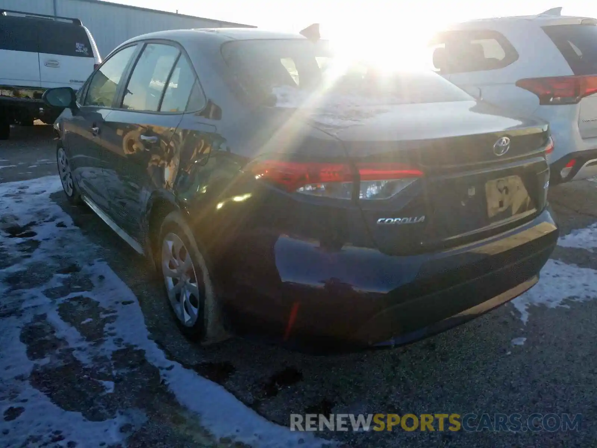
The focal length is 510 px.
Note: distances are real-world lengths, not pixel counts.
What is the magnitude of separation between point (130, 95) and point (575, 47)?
12.2ft

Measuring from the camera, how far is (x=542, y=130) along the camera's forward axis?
2402mm

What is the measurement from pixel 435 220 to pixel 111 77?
2798mm

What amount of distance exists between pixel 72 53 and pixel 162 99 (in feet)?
23.2

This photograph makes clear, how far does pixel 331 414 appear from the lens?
2.21 meters

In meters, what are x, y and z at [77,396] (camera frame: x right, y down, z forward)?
(-0.98, 0.77, 2.26)

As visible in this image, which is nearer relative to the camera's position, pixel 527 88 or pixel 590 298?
pixel 590 298

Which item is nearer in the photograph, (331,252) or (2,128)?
(331,252)

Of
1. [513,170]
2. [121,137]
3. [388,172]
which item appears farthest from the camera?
[121,137]

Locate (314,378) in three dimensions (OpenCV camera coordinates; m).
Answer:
(0.08, 0.74, 2.44)

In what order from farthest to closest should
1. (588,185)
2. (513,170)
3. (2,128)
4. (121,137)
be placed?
(2,128) > (588,185) > (121,137) > (513,170)

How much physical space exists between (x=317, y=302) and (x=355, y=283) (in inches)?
6.4

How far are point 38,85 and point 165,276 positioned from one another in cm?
687

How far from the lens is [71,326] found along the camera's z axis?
2.82 meters

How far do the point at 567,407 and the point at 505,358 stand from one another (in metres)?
0.40

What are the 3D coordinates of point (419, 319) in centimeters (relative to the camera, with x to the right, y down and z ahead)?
(48, 38, 200)

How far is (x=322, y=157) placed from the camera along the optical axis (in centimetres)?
185

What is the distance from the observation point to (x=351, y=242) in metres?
1.86

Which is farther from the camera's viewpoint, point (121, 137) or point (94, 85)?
point (94, 85)

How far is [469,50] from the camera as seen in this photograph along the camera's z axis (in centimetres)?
521

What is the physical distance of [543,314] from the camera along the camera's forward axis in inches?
119

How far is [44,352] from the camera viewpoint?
258cm

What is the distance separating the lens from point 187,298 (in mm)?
2629
